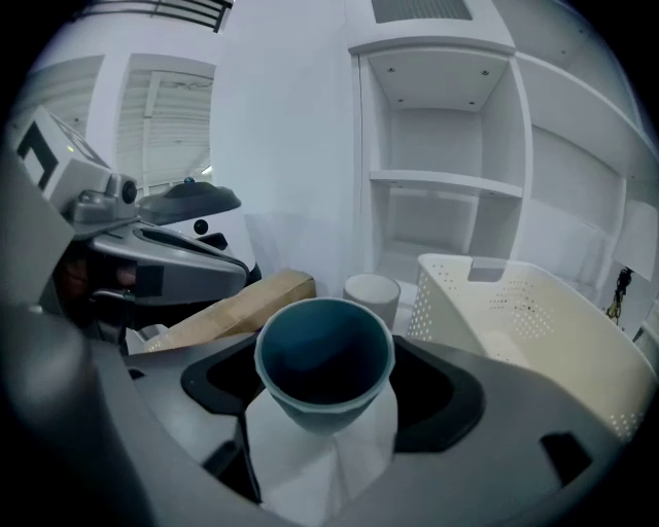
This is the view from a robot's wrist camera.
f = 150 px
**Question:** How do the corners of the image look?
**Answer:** The corners are dark, with the wide-angle view fading to black.

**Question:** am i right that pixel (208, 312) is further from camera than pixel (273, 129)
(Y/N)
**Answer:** N

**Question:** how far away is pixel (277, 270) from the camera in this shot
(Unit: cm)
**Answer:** 91.7

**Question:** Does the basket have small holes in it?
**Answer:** Yes, in its sides.

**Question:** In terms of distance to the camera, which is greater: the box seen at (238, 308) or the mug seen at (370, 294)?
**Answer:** box

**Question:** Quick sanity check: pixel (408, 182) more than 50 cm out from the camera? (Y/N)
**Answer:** N

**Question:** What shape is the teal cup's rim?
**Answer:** Round

